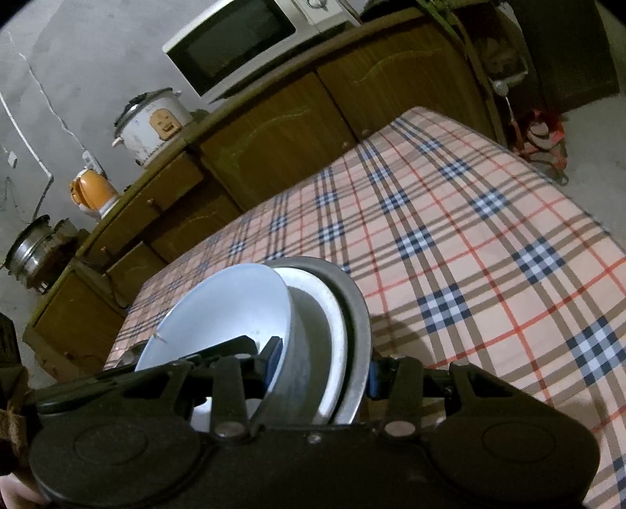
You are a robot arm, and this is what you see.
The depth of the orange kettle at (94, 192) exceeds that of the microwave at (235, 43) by 0.330m.
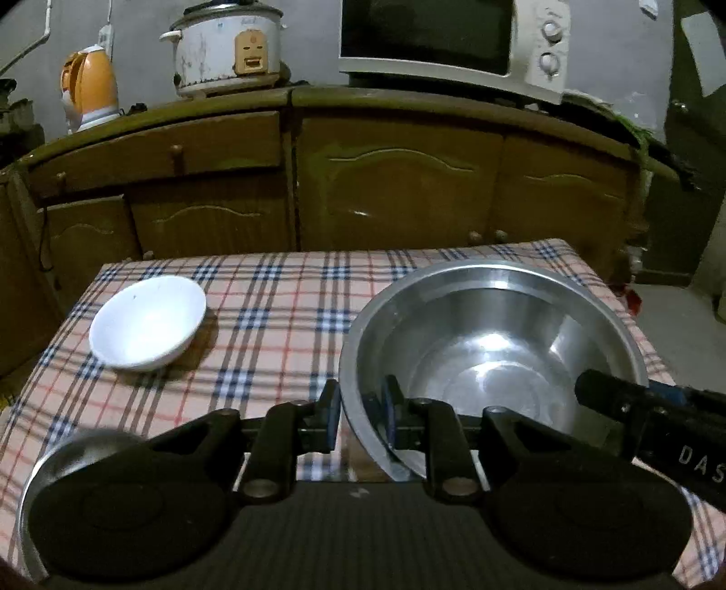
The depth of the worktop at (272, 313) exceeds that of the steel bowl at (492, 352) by 0.211m.
